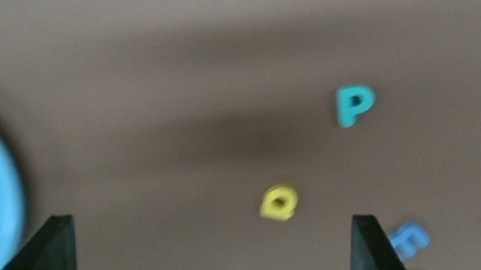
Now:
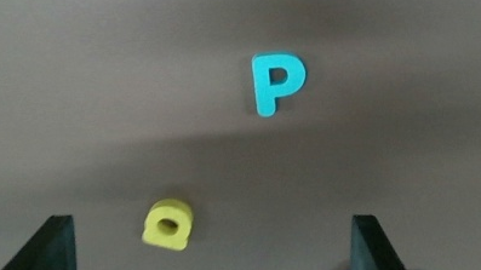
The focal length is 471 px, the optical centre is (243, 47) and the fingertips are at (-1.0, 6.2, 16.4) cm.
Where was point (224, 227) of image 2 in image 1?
[318, 202]
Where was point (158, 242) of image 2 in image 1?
[270, 215]
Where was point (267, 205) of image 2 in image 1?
[347, 185]
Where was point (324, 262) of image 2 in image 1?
[388, 218]
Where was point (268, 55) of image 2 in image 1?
[350, 87]
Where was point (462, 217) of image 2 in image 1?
[466, 190]
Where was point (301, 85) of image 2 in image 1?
[371, 105]
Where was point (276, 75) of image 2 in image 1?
[355, 100]
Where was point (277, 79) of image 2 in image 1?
[355, 102]
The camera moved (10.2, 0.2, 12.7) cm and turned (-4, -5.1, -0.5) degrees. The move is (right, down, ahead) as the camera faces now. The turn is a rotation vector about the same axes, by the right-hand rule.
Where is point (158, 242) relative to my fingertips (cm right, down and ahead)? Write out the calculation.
Same point in image 1: (270, 215)
Lens distortion: small
Corrected for the turn = (270, 215) rotated by (4, 5.1, 0.5) degrees = (310, 180)
Shift in x = 310 − 158 = 152 px
Pixels from centre = 310 − 243 = 67 px
Depth = (focal length × move right − pixels from centre × move ahead) / shift = (471 × 10.2 − 67 × 12.7) / 152 = (4804.2 − 850.9) / 152 = 3953.3 / 152 = 26.0 cm
Right of the camera ≈ -4.8 cm
Down from the camera ≈ 10.9 cm
Offset = (right, down, depth) − fingertips = (-4.8, 10.9, 26.0) − (-1.0, 6.2, 16.4) = (-3.8, 4.7, 9.6) cm
If I closed now, would that point be between the fingertips? no
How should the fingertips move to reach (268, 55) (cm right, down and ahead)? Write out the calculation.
Same point in image 1: (350, 87)
Lens distortion: small
Corrected for the turn = (350, 87) rotated by (4, 5.1, 0.5) degrees = (394, 56)
Shift in x = 394 − 268 = 126 px
Pixels from centre = 394 − 243 = 151 px
Depth = (focal length × move right − pixels from centre × move ahead) / shift = (471 × 10.2 − 151 × 12.7) / 126 = (4804.2 − 1917.7) / 126 = 2886.5 / 126 = 22.9 cm
Right of the camera = (x − centre x) × depth / focal length = (268 − 243) × 22.9 / 471 = 1.2 cm
Down from the camera = (y − centre y) × depth / focal length = (55 − 47) × 22.9 / 471 = 0.4 cm
Offset = (right, down, depth) − fingertips = (1.2, 0.4, 22.9) − (-1.0, 6.2, 16.4) = (2.2, -5.8, 6.5) cm
If I closed now, would that point be between the fingertips? no
